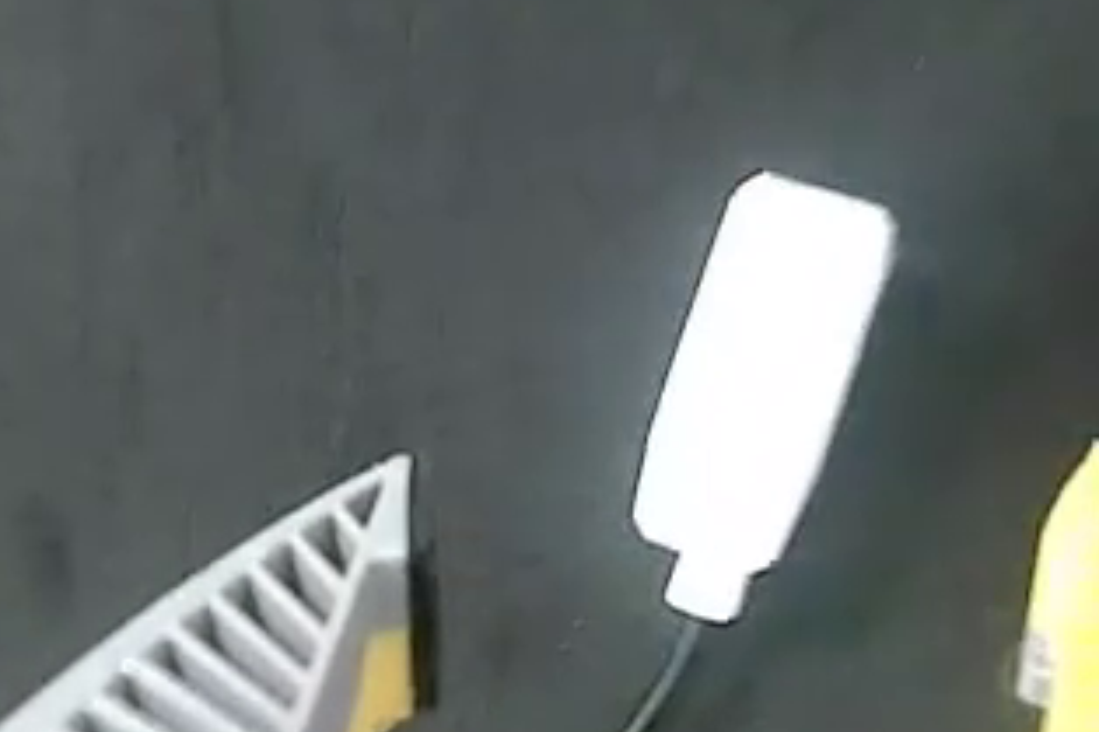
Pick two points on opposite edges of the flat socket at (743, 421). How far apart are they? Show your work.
Actual size ≈ 5.9 cm
Edges: (677, 612), (825, 189)
Size in the image = √((825 − 677)² + (612 − 189)²) = 448 px
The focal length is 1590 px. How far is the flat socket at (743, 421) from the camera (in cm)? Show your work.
Depth = focal length × actual size ÷ size in the image = 1590 × 5.9 ÷ 448 = 20.9 cm
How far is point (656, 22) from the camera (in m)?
0.245
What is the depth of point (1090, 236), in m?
0.225
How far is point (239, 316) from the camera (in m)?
0.246
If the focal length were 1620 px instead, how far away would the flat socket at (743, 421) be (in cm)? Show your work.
Depth = focal length × actual size ÷ size in the image = 1620 × 5.9 ÷ 448 = 21.3 cm
